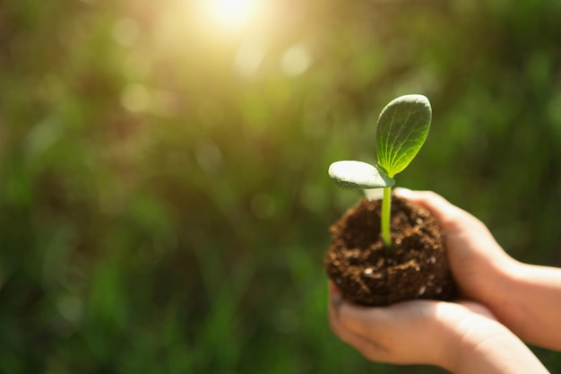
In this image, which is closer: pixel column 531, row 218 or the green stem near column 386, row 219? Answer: The green stem near column 386, row 219 is closer to the camera.
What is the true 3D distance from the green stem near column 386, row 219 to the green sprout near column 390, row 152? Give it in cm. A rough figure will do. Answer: The distance is about 4 centimetres.
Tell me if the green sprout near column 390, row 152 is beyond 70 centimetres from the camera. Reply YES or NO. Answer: NO
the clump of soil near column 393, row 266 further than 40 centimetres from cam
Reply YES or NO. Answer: YES
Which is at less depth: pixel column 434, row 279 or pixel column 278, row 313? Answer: Closer: pixel column 434, row 279
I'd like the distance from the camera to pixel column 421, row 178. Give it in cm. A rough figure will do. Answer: I'd say 68 centimetres.
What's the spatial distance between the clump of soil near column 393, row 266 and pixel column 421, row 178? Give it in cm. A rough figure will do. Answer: Just about 19 centimetres.
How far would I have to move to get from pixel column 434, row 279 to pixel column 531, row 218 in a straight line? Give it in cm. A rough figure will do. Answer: That's roughly 23 centimetres.
